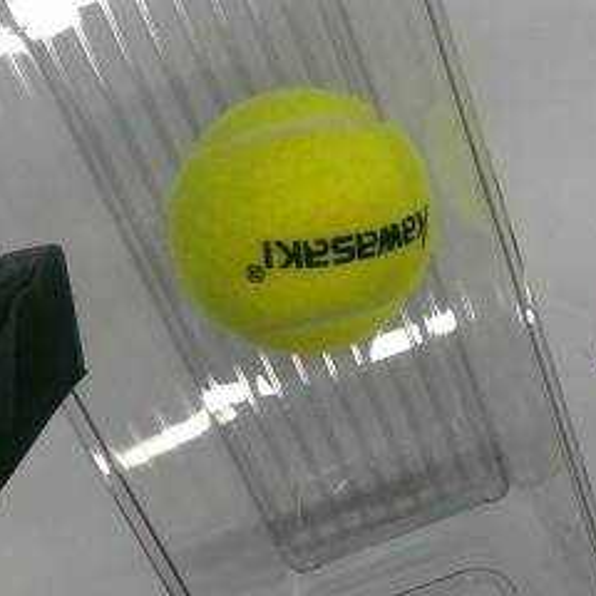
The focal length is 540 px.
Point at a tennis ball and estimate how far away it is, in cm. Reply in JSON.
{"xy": [299, 214], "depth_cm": 10.8}
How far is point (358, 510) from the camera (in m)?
0.20
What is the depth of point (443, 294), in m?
0.18
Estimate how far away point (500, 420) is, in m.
0.20
